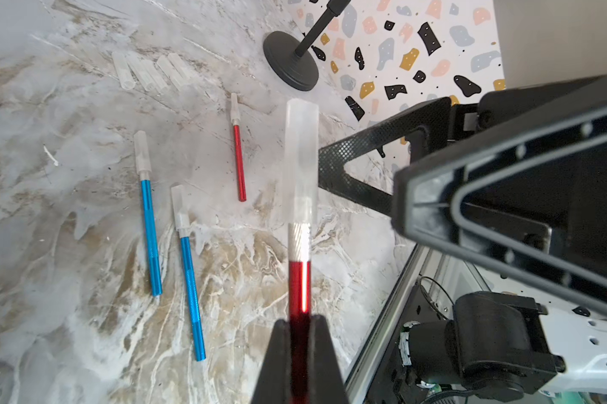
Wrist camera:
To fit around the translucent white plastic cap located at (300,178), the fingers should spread 0.5 in.
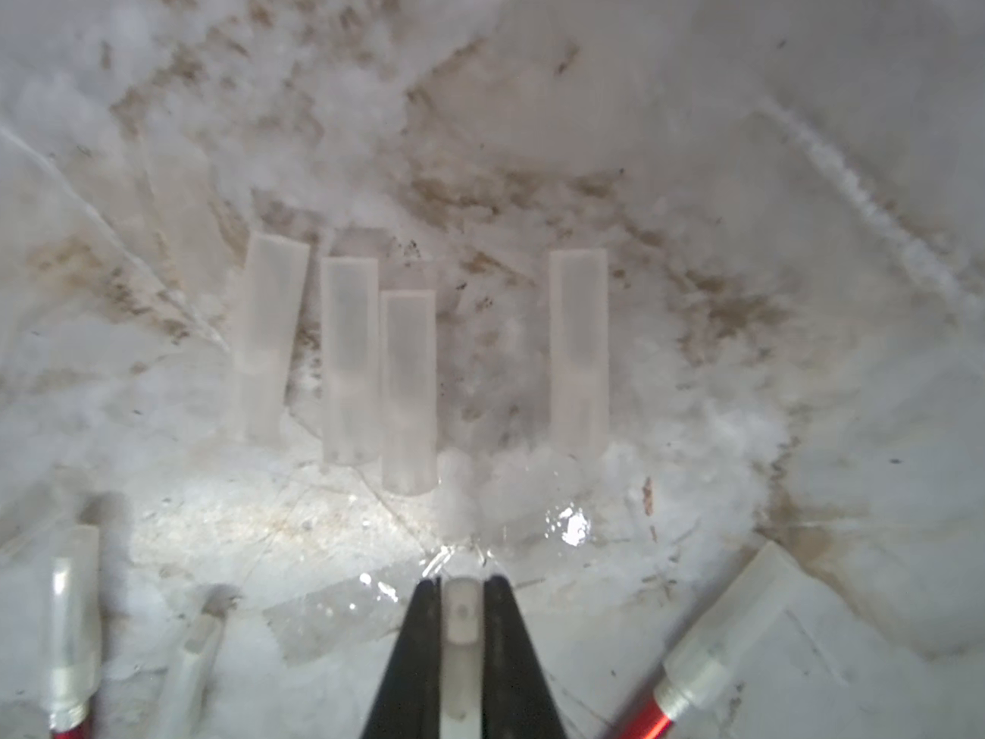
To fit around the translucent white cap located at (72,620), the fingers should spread 0.5 in.
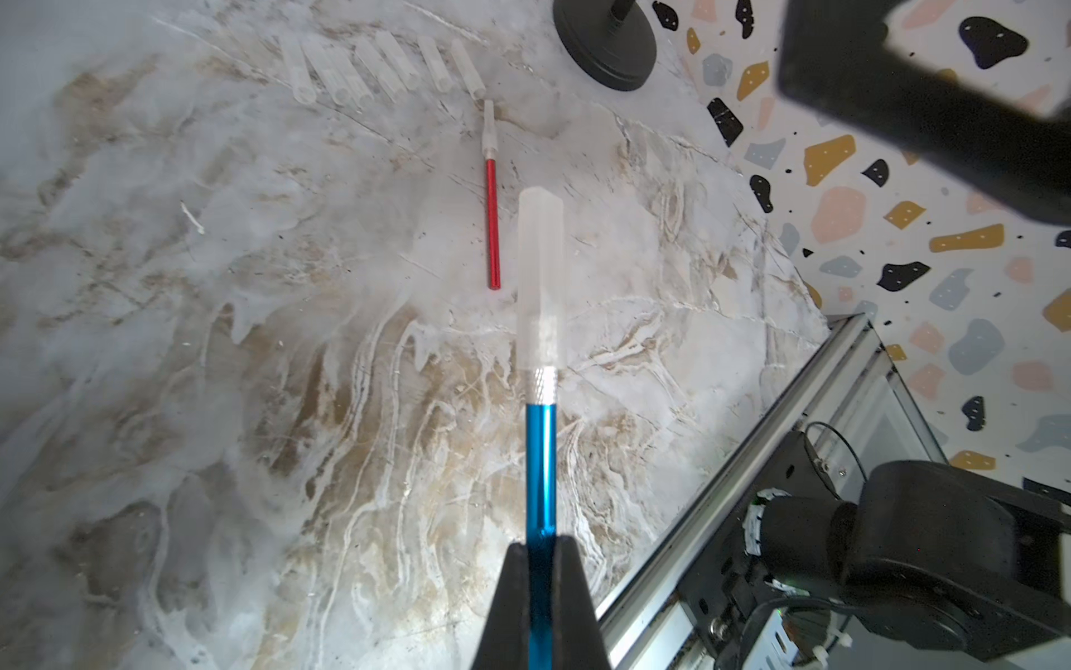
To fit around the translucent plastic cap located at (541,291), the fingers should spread 0.4 in.
